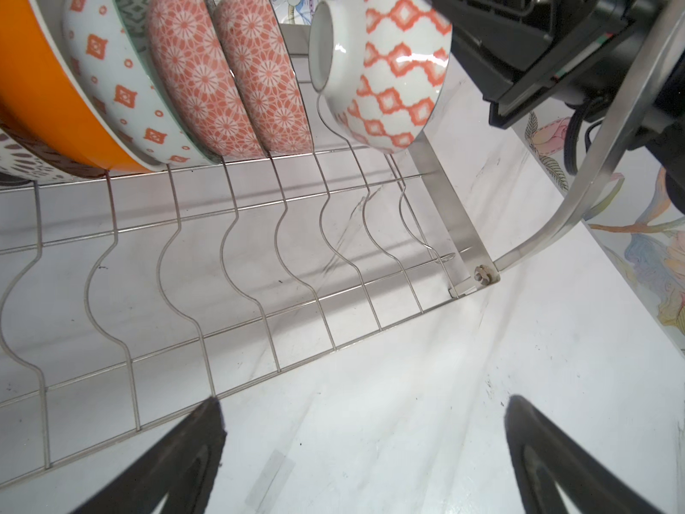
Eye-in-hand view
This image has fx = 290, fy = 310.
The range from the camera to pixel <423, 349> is 10.3in.
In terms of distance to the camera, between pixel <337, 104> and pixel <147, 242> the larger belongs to pixel <147, 242>.
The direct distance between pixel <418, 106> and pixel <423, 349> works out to 7.5in.
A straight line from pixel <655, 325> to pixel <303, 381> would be 17.3in long.
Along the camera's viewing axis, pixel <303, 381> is 9.2in out.
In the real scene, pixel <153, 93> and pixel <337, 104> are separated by 3.9in, point to point.
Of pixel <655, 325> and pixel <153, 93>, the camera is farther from pixel <655, 325>.
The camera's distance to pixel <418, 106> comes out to 6.6in.
